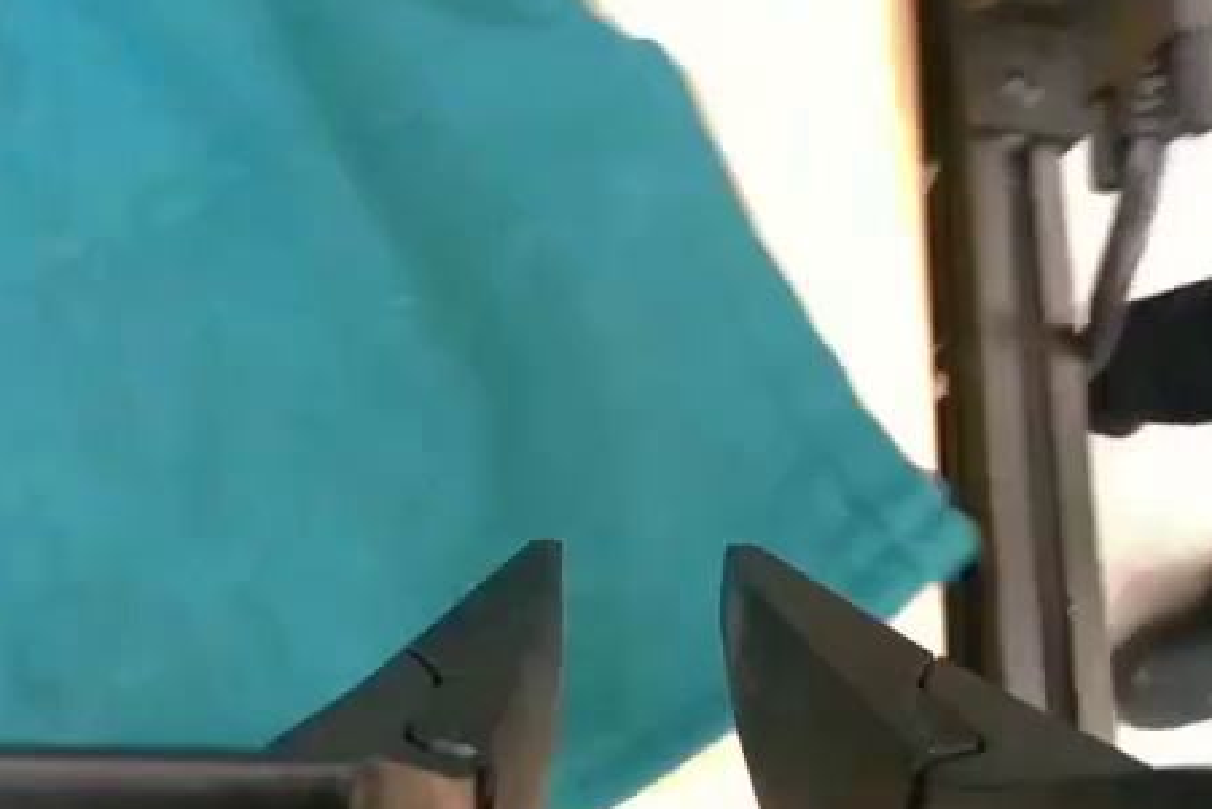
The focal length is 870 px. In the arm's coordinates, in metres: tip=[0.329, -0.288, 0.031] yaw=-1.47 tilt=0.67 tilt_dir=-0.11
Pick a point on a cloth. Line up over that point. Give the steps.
Cloth: pixel (243, 299)
Where the gripper would land: (582, 611)
Offset right in the image ≈ -0.060 m
Offset up in the image ≈ 0.053 m
Image right, in the arm's axes = (cos(yaw), sin(yaw)) = (cos(-1.47), sin(-1.47)) = (0.101, -0.995)
Image up, in the arm's axes = (-sin(yaw), cos(yaw)) = (0.995, 0.101)
Move = offset right × image right + offset up × image up = -0.060 × (0.101, -0.995) + 0.053 × (0.995, 0.101) = (0.047, 0.065) m
Target = tip + move = (0.329, -0.288) + (0.047, 0.065) = (0.376, -0.223) m
Distance to move = √(0.047² + 0.065²) = 0.080 m
Lined up before the move (within 0.02 m)? 0.080 ≥ 0.02, so no
